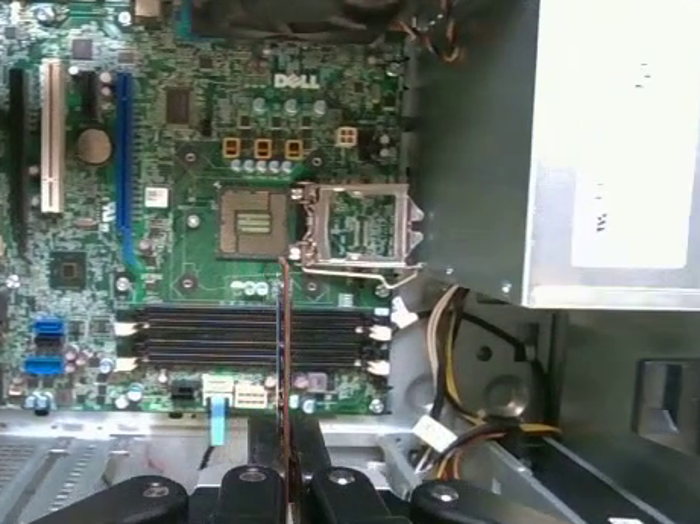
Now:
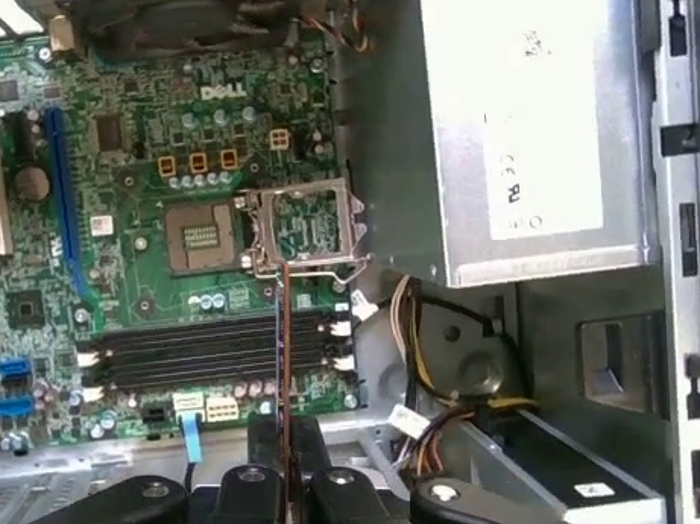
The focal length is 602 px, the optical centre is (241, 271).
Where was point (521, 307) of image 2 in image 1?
[555, 337]
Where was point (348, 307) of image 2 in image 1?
[387, 313]
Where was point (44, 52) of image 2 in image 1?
[124, 15]
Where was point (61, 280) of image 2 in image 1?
[108, 246]
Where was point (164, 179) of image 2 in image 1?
[226, 160]
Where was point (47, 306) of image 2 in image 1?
[90, 270]
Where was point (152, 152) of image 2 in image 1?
[217, 132]
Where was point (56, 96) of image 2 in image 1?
[130, 62]
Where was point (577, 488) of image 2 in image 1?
[612, 521]
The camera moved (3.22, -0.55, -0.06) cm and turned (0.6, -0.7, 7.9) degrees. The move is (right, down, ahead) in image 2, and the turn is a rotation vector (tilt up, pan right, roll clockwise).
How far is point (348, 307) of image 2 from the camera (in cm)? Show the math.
Match in image 1: (387, 313)
Lens distortion: small
Without the rotation = (387, 313) rotated by (-0.6, 0.7, -7.9) degrees = (400, 298)
Shift in x = 400 - 348 = 52 px
Pixels from centre = 400 - 241 = 159 px
Depth = (focal length * move right - pixels from centre * move ahead) / shift = (602 * 3.22 - 159 * (-0.06)) / 52 = (1938.44 - (-9.54)) / 52 = 1947.98 / 52 = 37.5 cm
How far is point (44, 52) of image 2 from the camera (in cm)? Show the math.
Match in image 1: (124, 15)
Lens distortion: small
Without the rotation = (124, 15) rotated by (-0.6, 0.7, -7.9) degrees = (99, 41)
Shift in x = 99 - 44 = 55 px
Pixels from centre = 99 - 241 = -142 px
Depth = (focal length * move right - pixels from centre * move ahead) / shift = (602 * 3.22 - (-142) * (-0.06)) / 55 = (1938.44 - 8.52) / 55 = 1929.92 / 55 = 35.1 cm
